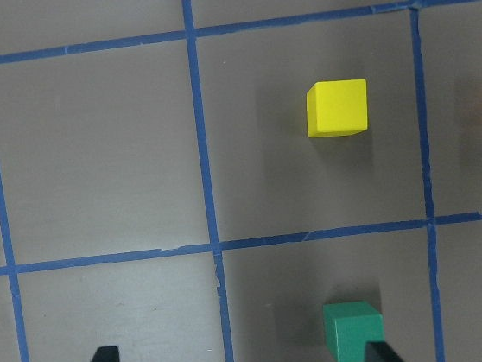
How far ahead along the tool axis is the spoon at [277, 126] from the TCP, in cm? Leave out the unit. no spoon in this image
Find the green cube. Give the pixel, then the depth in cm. [353, 333], 40.8 cm
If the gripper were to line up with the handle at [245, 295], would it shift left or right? not found
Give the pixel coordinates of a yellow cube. [337, 108]
